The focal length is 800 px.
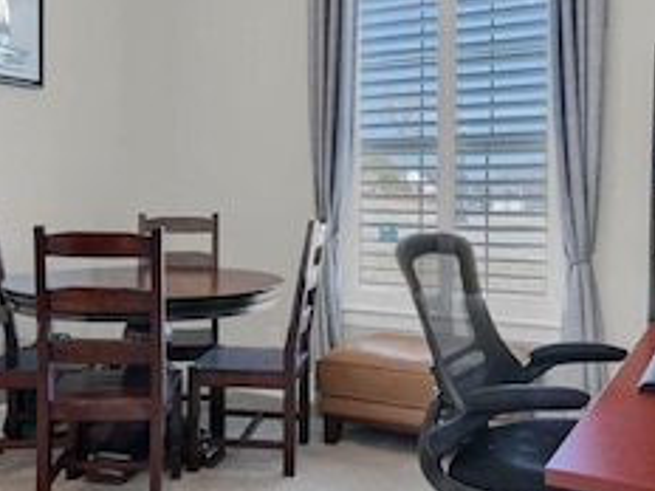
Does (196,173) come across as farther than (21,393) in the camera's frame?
Yes

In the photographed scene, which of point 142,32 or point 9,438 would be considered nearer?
point 9,438

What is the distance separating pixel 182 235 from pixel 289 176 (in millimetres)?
769

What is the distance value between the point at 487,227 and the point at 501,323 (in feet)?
1.63

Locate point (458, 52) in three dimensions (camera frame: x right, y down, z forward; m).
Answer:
(0.69, -1.04, 4.22)

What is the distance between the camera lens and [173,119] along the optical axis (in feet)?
16.3

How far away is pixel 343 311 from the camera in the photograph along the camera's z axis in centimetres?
455

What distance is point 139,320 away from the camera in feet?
10.2

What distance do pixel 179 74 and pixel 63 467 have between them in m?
2.60

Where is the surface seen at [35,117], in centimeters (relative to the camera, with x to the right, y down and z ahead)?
(-149, -66, 399)

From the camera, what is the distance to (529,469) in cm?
189

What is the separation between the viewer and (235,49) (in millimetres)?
4744

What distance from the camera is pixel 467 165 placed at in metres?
4.21

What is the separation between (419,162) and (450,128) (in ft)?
0.82

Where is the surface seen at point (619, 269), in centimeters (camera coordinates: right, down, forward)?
(137, 10, 380)

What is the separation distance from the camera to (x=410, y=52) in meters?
4.34

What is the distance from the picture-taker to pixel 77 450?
339cm

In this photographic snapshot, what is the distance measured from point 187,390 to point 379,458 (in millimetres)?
918

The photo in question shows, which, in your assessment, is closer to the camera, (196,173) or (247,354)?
(247,354)

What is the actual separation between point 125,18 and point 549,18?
2.36 meters

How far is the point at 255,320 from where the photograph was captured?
188 inches
